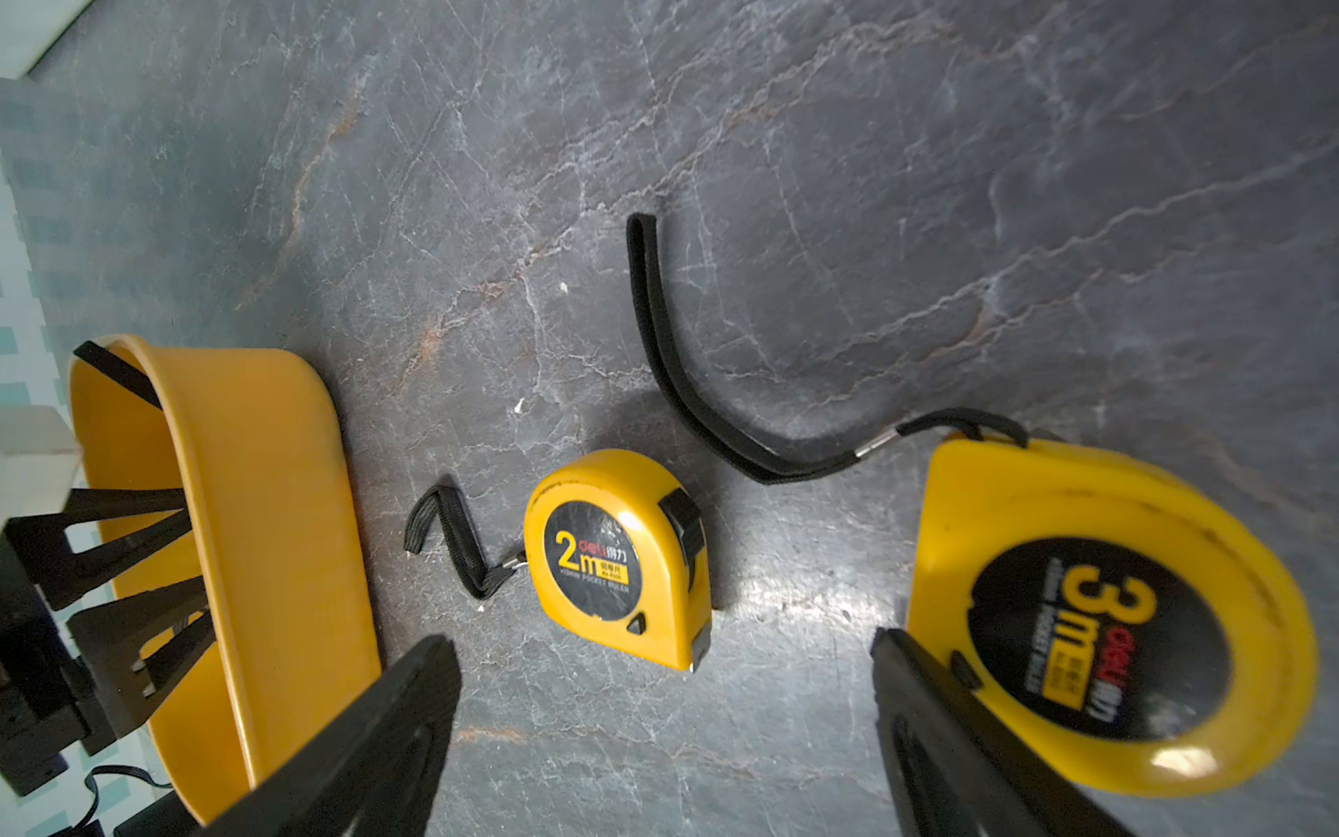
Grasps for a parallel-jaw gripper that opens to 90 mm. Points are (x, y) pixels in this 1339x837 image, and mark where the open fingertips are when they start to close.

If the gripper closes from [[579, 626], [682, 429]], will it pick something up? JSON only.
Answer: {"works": true}

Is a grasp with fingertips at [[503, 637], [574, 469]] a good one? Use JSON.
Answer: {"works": false, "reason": "finger_hits_object"}

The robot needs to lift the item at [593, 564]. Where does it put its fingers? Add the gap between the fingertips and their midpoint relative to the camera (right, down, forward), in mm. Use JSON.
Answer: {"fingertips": [[564, 442], [748, 587]], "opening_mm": 75, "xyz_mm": [-4, 31, 150]}

